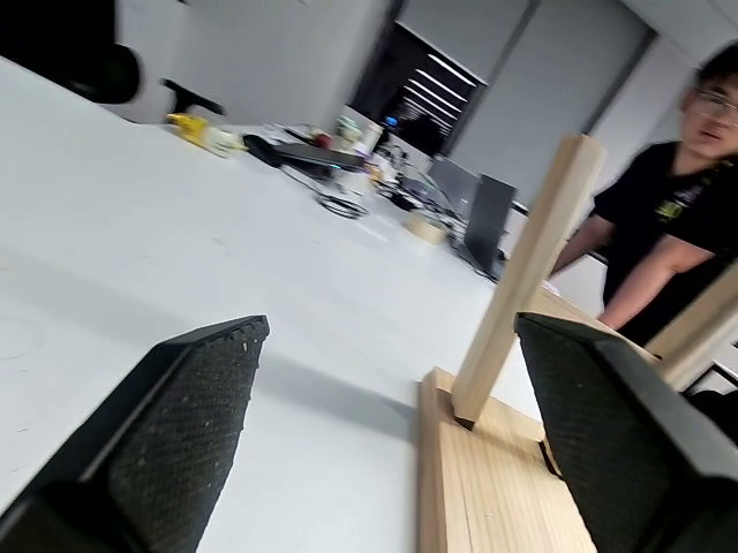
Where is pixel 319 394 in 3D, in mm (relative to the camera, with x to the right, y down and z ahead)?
(-44, 67, 249)

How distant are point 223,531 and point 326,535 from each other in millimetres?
49

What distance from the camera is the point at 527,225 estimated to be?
0.774 ft

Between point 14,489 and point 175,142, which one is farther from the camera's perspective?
point 175,142

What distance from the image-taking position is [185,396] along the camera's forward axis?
6.1cm

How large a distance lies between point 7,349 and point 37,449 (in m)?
0.060

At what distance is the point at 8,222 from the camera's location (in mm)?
230

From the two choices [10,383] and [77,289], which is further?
[77,289]

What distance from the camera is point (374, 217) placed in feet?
2.792

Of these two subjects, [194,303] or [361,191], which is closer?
[194,303]

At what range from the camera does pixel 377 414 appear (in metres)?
0.261

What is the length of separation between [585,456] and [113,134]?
0.588 meters

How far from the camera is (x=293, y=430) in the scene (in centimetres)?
21.2

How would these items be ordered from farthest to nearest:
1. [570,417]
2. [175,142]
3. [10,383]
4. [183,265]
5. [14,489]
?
[175,142], [183,265], [10,383], [14,489], [570,417]

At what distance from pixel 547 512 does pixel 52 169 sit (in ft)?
1.588

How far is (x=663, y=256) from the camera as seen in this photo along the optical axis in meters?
0.884

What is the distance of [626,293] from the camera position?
3.030 ft

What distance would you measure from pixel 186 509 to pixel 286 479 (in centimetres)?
13.7

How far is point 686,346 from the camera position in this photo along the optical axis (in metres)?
0.207

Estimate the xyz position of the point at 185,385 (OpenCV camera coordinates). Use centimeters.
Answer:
(-3.4, 1.5, 6.1)

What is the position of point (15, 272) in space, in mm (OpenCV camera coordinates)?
(-213, -16, 202)

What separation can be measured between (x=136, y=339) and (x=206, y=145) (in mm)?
488

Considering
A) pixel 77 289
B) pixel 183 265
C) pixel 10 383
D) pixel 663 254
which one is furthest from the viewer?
pixel 663 254
